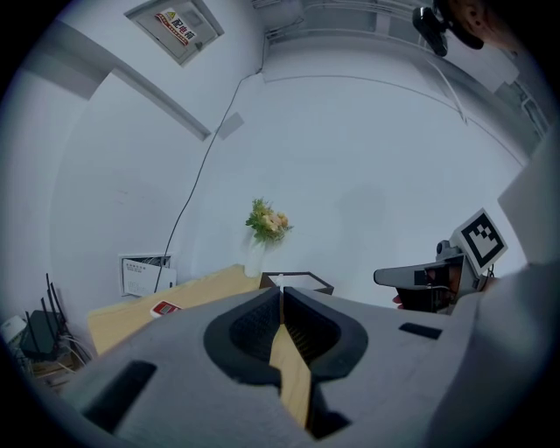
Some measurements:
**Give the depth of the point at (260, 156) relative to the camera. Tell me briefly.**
It's roughly 68.0 centimeters from the lens.

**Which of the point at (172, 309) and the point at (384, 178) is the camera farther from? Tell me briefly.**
The farther one is the point at (384, 178).

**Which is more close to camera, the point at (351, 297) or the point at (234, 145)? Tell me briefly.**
The point at (351, 297), it seems.

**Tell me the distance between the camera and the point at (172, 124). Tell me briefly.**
Close to 48.1 centimeters.

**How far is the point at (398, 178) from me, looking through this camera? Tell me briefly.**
About 47.4 centimeters from the camera.

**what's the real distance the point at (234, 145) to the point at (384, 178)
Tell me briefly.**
About 85.3 centimeters apart.

